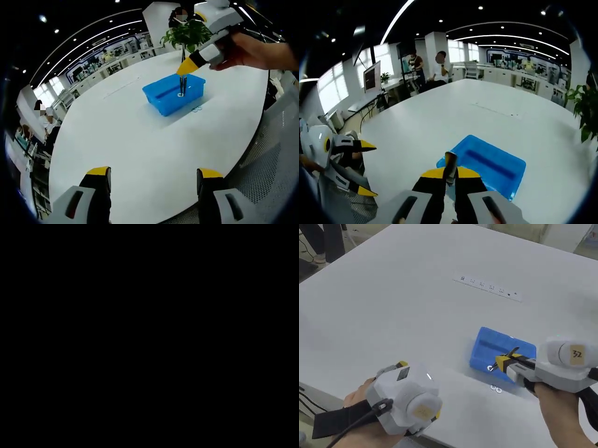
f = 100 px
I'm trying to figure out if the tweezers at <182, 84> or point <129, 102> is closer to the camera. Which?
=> the tweezers at <182, 84>
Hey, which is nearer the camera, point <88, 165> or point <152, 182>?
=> point <152, 182>
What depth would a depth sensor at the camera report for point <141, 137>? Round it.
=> 24 cm
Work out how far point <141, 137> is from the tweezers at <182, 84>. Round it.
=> 16 cm
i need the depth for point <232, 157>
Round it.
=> 14 cm
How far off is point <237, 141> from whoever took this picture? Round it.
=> 16 cm
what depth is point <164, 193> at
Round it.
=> 14 cm
